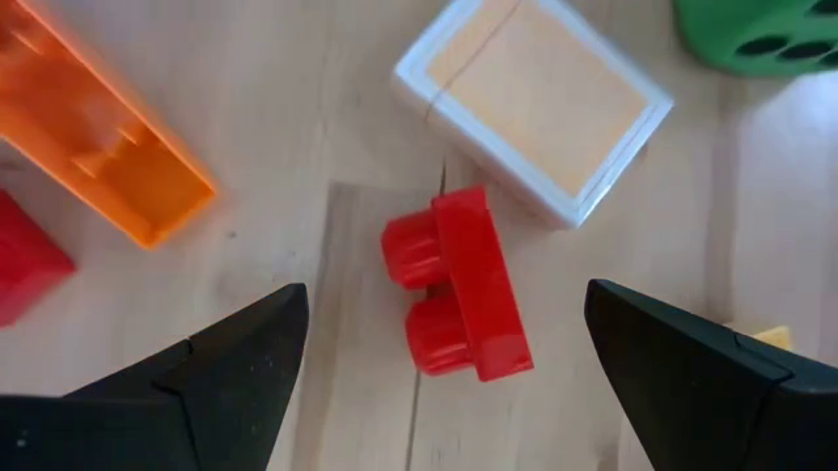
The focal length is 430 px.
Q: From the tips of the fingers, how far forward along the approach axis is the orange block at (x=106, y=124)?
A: approx. 4.0 cm
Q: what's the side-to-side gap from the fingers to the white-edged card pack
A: right 3.4 cm
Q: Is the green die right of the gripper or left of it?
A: right
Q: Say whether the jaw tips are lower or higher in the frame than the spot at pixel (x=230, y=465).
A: higher
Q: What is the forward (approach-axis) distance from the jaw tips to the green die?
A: approx. 7.5 cm
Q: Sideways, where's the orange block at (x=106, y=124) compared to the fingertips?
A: left 10.8 cm
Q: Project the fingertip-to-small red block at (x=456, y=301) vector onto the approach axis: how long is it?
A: approx. 3.2 cm
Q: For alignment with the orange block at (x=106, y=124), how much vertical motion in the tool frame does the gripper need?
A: up 4.1 cm
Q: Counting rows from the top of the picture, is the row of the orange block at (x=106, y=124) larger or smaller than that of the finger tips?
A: smaller
